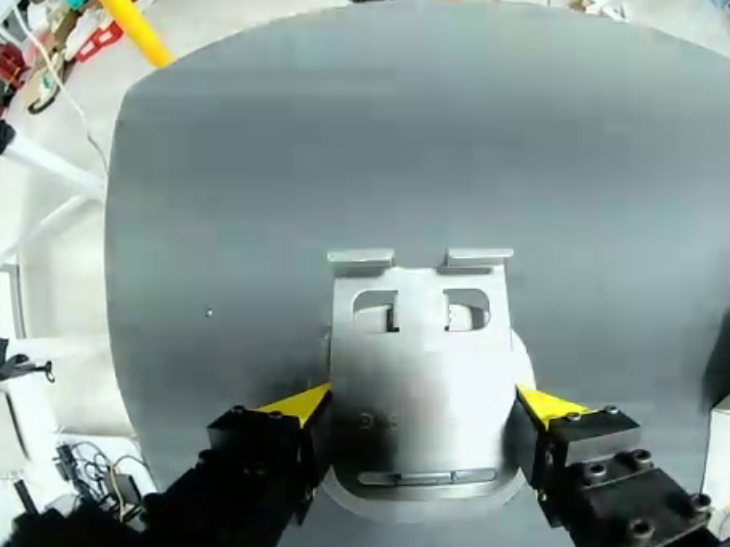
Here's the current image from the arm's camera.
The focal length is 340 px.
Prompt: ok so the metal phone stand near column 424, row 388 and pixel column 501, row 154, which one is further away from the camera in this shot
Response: pixel column 501, row 154

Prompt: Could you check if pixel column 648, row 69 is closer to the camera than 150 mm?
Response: no

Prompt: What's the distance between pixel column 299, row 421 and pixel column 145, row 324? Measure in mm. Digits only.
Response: 212

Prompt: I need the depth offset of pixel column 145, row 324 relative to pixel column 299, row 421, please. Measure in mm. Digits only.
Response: 142

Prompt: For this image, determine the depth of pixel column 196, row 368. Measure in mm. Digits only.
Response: 220

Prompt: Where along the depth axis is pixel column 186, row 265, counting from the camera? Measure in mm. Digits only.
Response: 227

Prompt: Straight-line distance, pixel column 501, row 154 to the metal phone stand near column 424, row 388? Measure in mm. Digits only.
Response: 199

